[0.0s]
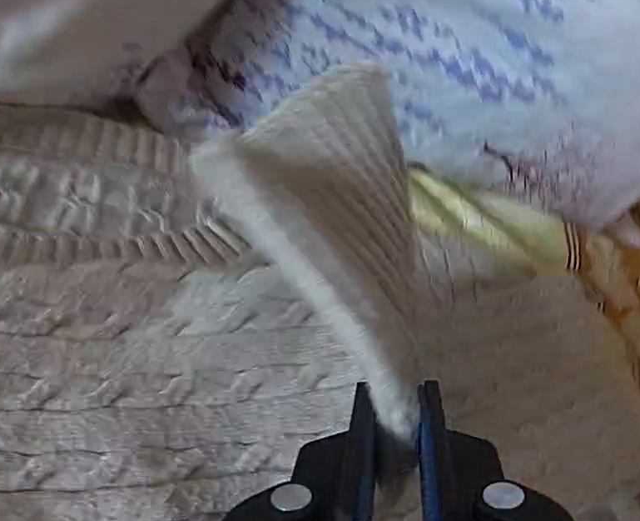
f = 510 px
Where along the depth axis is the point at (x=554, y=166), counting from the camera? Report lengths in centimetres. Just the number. 25.3
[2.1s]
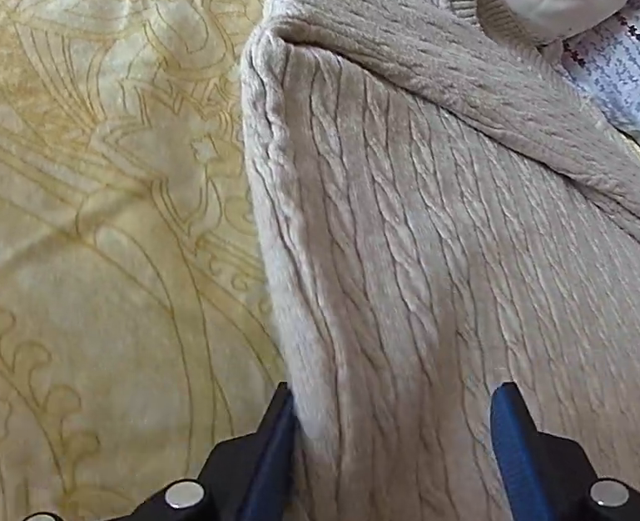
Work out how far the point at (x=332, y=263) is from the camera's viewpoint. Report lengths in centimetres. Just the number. 14.5
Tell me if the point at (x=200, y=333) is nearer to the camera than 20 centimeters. Yes.
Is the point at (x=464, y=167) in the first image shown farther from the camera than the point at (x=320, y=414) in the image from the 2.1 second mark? Yes.
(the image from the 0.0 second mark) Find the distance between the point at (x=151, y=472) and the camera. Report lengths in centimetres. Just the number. 15.9
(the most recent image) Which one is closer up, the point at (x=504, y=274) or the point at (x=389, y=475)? point at (x=389, y=475)
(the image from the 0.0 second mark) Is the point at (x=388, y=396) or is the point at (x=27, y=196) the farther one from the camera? point at (x=27, y=196)
